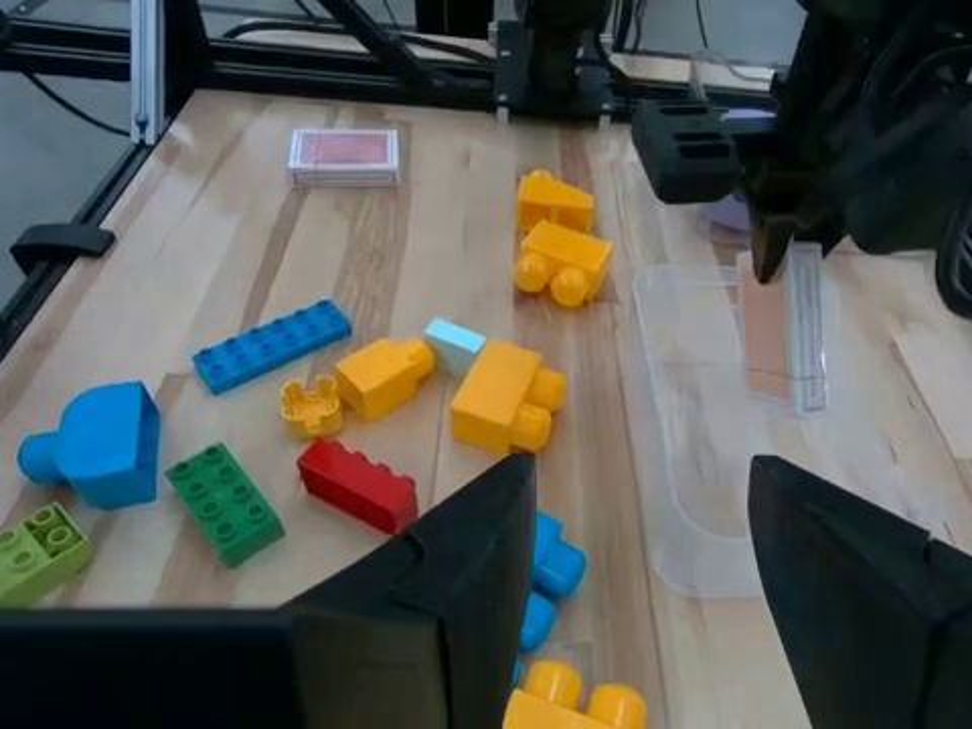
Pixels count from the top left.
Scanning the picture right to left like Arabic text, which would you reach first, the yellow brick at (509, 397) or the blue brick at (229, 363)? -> The yellow brick.
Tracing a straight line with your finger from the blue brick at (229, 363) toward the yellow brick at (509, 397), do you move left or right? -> Right.
